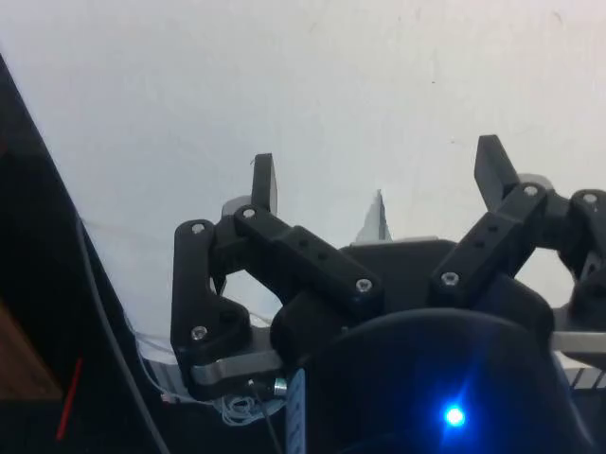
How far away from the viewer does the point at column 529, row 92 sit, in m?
0.602 m
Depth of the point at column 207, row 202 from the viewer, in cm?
71.4 cm
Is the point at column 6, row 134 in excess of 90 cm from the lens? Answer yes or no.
yes
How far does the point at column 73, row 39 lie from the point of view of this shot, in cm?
55.9 cm
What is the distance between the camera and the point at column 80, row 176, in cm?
68.1 cm
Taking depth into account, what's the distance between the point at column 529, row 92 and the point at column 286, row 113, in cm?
25.4 cm
